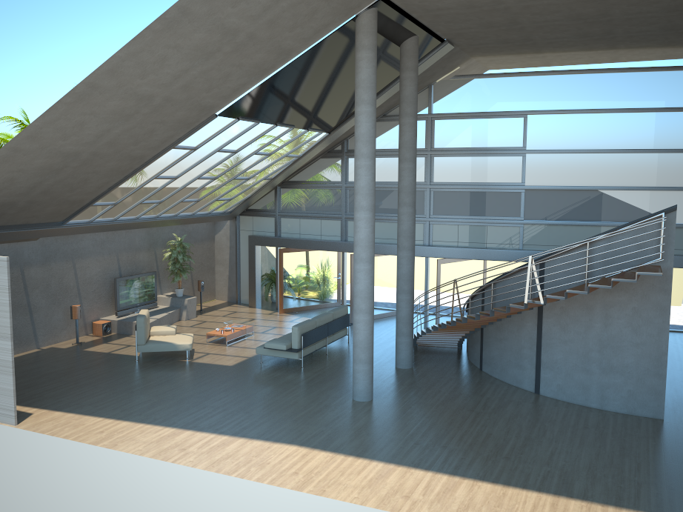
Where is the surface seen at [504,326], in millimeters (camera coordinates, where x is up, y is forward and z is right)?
(-1405, 13101, 3246)

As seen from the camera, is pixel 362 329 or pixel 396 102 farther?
pixel 396 102

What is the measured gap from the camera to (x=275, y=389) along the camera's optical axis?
12.6 m

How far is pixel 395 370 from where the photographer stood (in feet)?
45.9

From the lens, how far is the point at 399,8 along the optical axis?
1177cm

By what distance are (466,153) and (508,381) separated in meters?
6.51

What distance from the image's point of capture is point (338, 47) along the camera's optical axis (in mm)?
12111

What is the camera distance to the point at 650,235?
1092 centimetres

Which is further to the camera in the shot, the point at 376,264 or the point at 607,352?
the point at 376,264

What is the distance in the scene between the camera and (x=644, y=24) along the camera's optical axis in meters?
13.0

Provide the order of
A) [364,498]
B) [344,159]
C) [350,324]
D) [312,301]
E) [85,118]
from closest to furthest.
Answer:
[364,498]
[85,118]
[350,324]
[344,159]
[312,301]

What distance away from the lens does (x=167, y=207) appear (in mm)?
16978

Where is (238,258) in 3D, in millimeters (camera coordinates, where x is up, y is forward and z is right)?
(-96, 21300, -3347)

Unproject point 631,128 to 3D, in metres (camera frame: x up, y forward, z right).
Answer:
(3.07, 15.77, 6.98)

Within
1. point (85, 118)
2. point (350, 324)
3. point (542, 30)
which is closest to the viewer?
point (85, 118)

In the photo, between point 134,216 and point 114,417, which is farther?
point 134,216

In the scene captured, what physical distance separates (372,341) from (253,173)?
7.38 metres

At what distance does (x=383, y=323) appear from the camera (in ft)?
60.8

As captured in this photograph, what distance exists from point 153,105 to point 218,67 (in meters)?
1.30

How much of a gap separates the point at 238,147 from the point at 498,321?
22.7 feet

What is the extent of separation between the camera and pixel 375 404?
466 inches

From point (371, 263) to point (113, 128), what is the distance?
5.02 m

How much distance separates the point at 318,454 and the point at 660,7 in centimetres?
974
